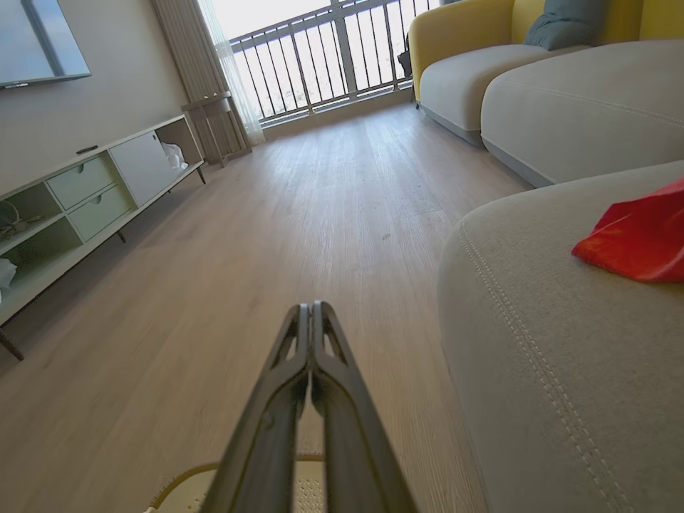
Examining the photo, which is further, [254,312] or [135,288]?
[135,288]

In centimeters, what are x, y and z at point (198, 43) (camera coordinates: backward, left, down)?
(-293.2, 124.6, -185.5)

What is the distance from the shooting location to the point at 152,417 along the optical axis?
76.1 centimetres

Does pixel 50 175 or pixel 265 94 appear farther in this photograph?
pixel 265 94

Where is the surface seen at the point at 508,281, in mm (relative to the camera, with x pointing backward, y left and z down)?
(-360, -161, 24)

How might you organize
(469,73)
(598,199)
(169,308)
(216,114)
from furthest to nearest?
(216,114) > (469,73) > (169,308) > (598,199)

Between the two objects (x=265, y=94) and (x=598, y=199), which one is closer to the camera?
(x=598, y=199)

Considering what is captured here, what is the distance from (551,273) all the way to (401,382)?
448 millimetres

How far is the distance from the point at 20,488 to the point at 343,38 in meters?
3.662

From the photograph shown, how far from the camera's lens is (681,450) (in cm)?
19.3

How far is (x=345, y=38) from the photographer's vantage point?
323.9 cm

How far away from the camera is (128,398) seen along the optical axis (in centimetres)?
83.2

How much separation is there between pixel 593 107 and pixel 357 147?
64.36 inches

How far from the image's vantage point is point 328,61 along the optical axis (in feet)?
10.984

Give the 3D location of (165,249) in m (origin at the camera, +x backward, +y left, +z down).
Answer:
(-1.646, 0.860, -0.031)

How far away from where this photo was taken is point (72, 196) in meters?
1.384

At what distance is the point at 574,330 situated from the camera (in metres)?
0.279

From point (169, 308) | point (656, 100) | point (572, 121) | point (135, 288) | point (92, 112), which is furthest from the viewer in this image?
point (92, 112)

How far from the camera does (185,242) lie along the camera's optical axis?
5.466ft

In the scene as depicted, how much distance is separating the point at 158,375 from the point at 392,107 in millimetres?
3038

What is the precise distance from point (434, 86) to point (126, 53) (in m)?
2.168

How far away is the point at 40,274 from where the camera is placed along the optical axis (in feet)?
3.993

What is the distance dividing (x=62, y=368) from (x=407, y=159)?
171.6 centimetres
